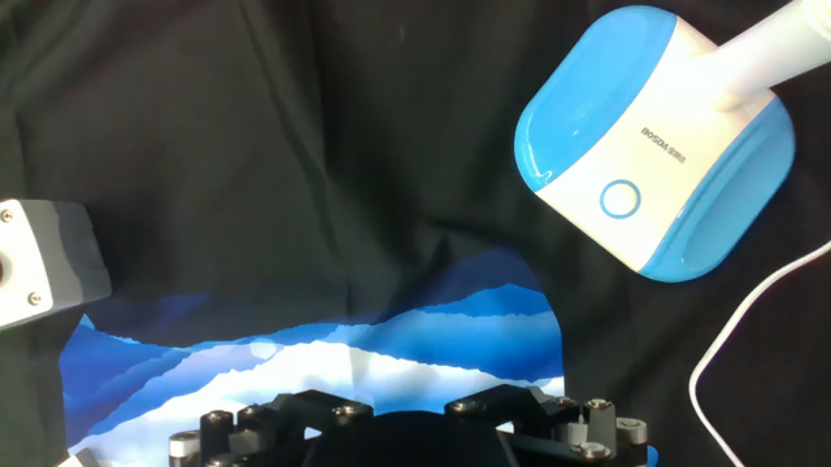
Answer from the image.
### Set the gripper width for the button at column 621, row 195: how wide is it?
About 2.5 centimeters.

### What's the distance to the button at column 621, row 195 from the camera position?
About 39.4 centimeters.

